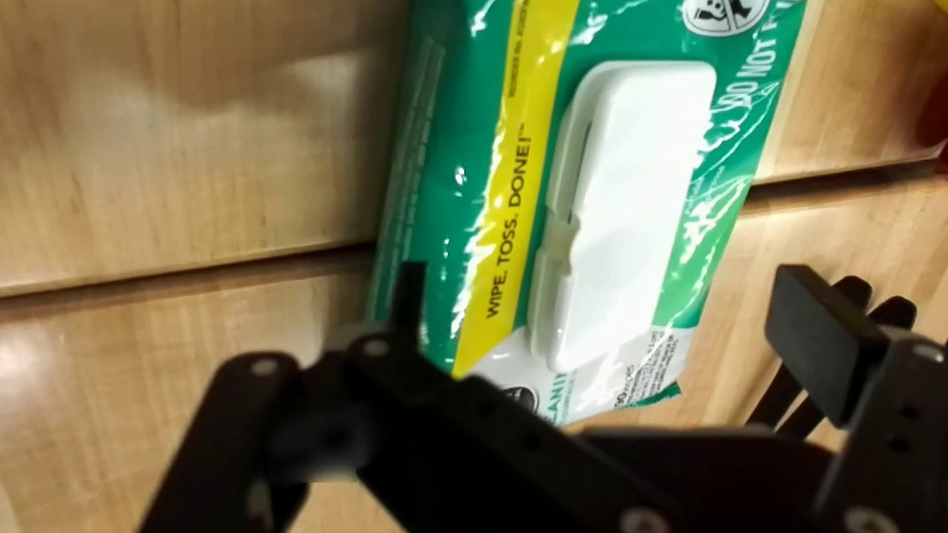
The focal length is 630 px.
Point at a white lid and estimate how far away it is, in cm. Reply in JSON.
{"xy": [634, 123], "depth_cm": 19.5}
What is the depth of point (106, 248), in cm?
20.2
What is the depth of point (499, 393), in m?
0.096
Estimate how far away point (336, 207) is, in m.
0.227
